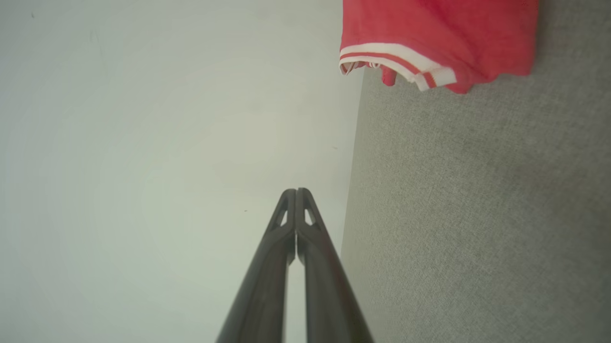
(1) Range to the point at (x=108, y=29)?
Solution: 428mm or so.
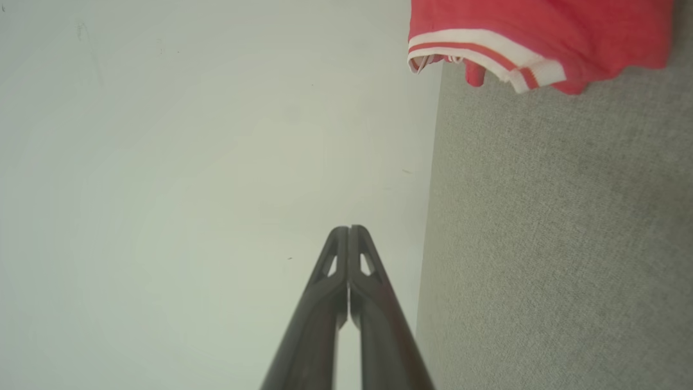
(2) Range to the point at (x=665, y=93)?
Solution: 125mm or so.
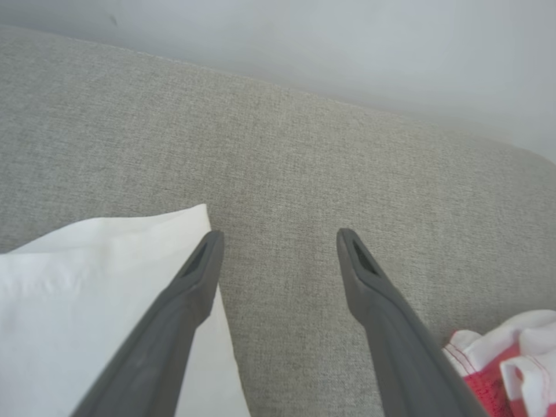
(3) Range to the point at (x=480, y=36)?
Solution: 259mm or so.
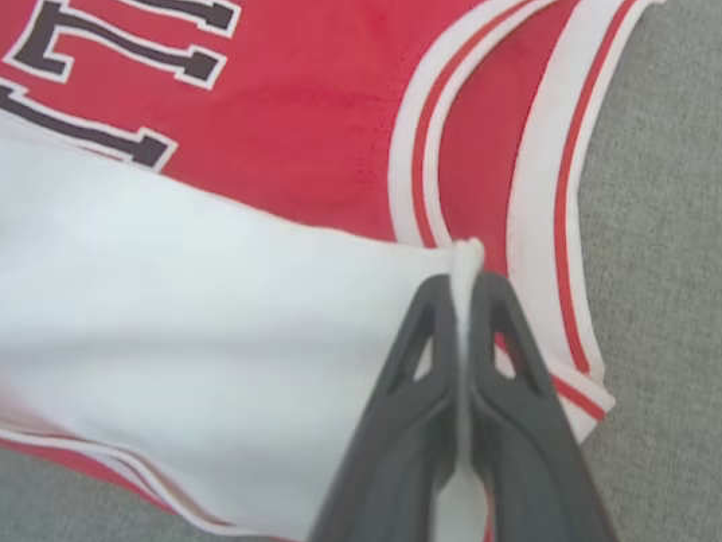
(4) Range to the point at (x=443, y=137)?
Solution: 202mm or so.
